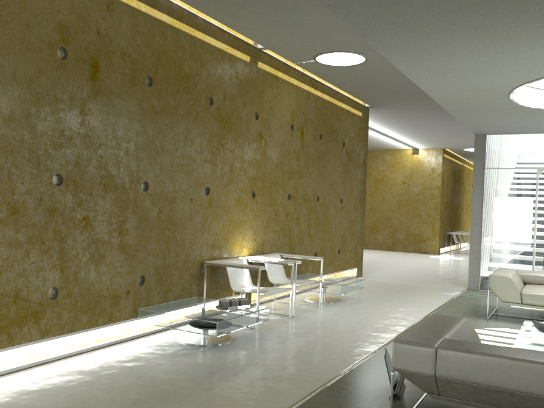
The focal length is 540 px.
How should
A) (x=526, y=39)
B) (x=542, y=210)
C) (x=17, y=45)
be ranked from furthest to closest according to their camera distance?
(x=542, y=210) → (x=526, y=39) → (x=17, y=45)

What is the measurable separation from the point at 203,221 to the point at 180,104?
130 centimetres

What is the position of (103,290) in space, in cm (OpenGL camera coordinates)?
(-148, -76, -473)

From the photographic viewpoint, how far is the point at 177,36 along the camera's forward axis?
5.50 m

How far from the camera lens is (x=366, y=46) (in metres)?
6.60

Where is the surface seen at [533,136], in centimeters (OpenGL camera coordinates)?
(435, 113, -899)

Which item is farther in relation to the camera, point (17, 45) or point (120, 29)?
point (120, 29)

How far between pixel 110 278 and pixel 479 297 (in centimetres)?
606

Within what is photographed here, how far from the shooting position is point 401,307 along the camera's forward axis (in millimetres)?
7373

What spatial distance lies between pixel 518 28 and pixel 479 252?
6037 mm

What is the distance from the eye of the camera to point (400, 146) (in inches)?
655

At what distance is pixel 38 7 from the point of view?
13.4 feet

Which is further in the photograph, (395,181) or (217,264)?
(395,181)

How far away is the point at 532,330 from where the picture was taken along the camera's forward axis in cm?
528

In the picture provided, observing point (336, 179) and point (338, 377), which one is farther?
point (336, 179)

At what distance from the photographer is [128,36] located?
490cm

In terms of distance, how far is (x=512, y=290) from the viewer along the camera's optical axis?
258 inches

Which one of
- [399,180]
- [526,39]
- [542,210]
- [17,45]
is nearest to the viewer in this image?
[17,45]

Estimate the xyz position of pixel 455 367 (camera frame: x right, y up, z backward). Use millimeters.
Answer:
(1001, -890, -2925)

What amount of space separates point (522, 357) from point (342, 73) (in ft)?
19.1

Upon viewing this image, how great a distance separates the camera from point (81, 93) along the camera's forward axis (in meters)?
4.46

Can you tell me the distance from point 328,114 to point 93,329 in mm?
5516

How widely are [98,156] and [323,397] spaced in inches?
106
